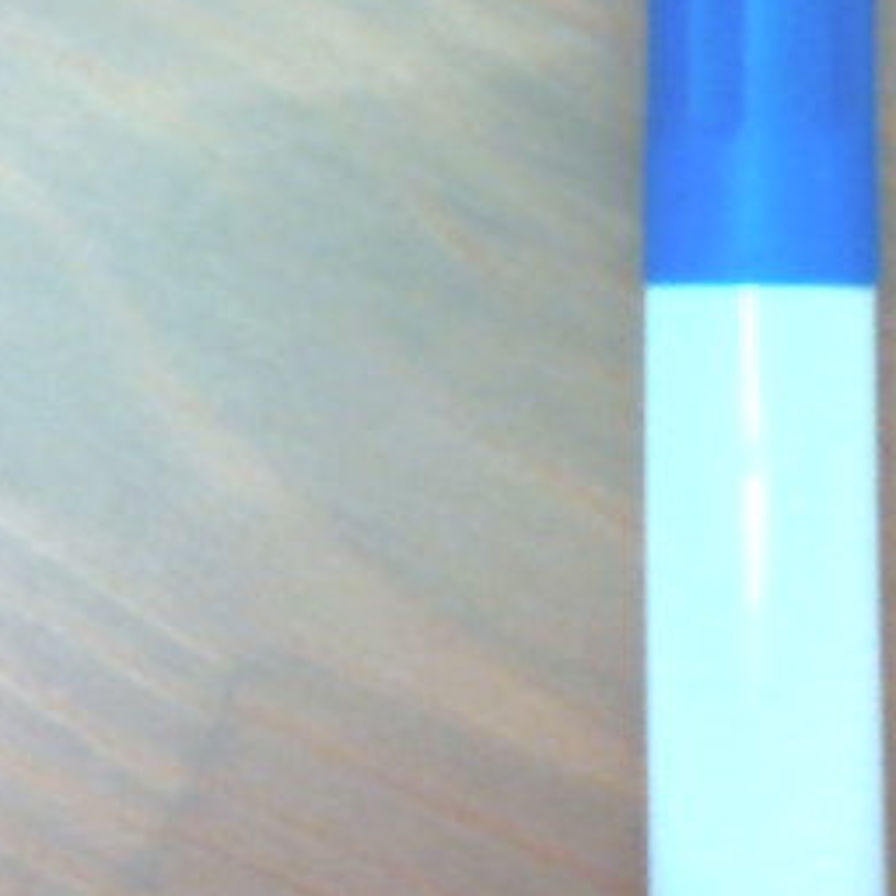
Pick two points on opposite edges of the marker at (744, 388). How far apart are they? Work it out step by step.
Physical size ≈ 1.5 cm
Opposite edges: (647, 390), (874, 387)
Size in the image = √((874 − 647)² + (390 − 387)²) = 227 px
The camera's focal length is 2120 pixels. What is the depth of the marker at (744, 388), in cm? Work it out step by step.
Distance = focal length × physical size / size in the image = 2120 × 1.5 / 227 = 14.0 cm
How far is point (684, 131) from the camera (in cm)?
14.1
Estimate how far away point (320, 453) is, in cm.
15.4
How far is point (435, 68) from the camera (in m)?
0.154
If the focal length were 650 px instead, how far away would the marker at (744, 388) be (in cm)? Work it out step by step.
Distance = focal length × physical size / size in the image = 650 × 1.5 / 227 = 4.3 cm
